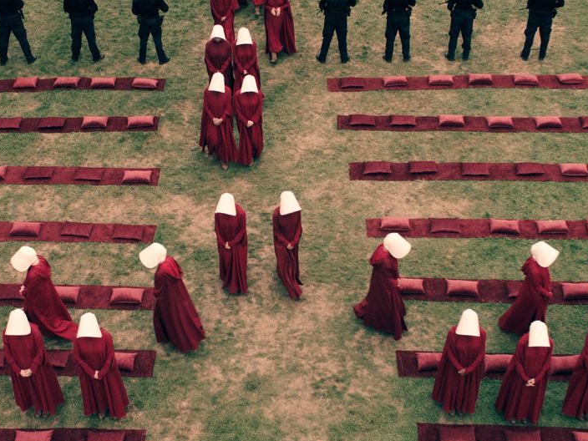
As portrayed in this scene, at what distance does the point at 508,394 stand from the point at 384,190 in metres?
3.97

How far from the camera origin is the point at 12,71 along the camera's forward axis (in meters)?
15.1

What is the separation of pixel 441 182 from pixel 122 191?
179 inches

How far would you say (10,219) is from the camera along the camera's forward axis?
12.3 m

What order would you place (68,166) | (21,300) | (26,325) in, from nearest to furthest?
1. (26,325)
2. (21,300)
3. (68,166)

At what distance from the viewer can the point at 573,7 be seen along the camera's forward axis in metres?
16.2

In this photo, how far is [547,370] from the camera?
365 inches

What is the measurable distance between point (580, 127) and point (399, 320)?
5.17m

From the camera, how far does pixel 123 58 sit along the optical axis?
1536cm

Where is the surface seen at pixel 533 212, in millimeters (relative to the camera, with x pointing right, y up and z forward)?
(3257, 108, 12249)

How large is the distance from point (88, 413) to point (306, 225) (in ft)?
13.1

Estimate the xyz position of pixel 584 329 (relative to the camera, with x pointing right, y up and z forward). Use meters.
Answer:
(3.43, -1.29, 10.66)

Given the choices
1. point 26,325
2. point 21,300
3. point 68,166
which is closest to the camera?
point 26,325

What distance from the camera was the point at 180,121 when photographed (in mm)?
13986

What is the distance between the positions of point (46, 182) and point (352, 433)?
19.9 ft

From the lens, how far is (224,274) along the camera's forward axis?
11.1 metres

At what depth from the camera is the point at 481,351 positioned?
9.30m

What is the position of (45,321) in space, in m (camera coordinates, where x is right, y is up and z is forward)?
(-2.90, -1.18, 10.33)

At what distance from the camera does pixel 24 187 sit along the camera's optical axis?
1279 centimetres

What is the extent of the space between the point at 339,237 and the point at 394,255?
6.80ft

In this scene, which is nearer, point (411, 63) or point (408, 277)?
point (408, 277)

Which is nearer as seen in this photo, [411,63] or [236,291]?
[236,291]
